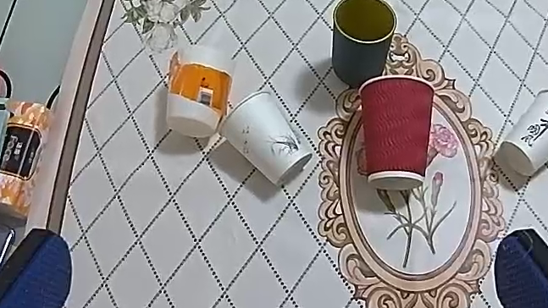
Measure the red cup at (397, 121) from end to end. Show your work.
Physical size ≈ 12.5 cm
Edge pixels: (397, 75), (397, 189)
Size in pixels = 189 - 75 = 114 px
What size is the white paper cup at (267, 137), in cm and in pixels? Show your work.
Physical size ≈ 9.7 cm
Edge pixels: (238, 103), (295, 170)
Size in pixels = sqrt((295 - 238)^2 + (170 - 103)^2) = 88 px
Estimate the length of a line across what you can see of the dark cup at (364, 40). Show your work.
Physical size ≈ 6.5 cm
Edge pixels: (333, 39), (390, 42)
Size in pixels = sqrt((390 - 333)^2 + (42 - 39)^2) = 57 px
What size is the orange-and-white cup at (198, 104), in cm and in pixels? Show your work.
Physical size ≈ 10.9 cm
Edge pixels: (196, 137), (202, 45)
Size in pixels = sqrt((202 - 196)^2 + (137 - 45)^2) = 92 px
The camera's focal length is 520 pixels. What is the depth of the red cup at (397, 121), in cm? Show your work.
Distance from the camera = focal length * physical size / size in pixels = 520 * 12.5 / 114 = 57.0 cm
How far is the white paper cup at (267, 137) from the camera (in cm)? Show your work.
Distance from the camera = focal length * physical size / size in pixels = 520 * 9.7 / 88 = 57.3 cm
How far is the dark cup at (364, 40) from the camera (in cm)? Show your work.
Distance from the camera = focal length * physical size / size in pixels = 520 * 6.5 / 57 = 59.3 cm
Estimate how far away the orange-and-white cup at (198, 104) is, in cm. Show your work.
Distance from the camera = focal length * physical size / size in pixels = 520 * 10.9 / 92 = 61.6 cm
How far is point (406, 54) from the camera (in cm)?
69.2
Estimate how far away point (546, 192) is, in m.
0.574
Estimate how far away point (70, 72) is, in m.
0.697
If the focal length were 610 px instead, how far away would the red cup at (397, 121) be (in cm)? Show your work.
Distance from the camera = focal length * physical size / size in pixels = 610 * 12.5 / 114 = 66.9 cm
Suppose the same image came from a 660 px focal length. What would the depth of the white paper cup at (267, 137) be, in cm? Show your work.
Distance from the camera = focal length * physical size / size in pixels = 660 * 9.7 / 88 = 72.7 cm
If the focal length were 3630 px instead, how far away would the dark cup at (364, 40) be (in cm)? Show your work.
Distance from the camera = focal length * physical size / size in pixels = 3630 * 6.5 / 57 = 413.9 cm
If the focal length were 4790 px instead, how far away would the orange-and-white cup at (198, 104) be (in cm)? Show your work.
Distance from the camera = focal length * physical size / size in pixels = 4790 * 10.9 / 92 = 567.5 cm
